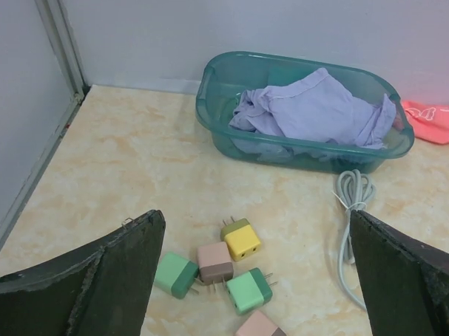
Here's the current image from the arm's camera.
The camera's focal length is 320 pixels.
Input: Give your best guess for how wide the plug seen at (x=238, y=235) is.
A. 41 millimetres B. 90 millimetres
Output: A.
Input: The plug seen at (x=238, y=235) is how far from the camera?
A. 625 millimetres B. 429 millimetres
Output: B.
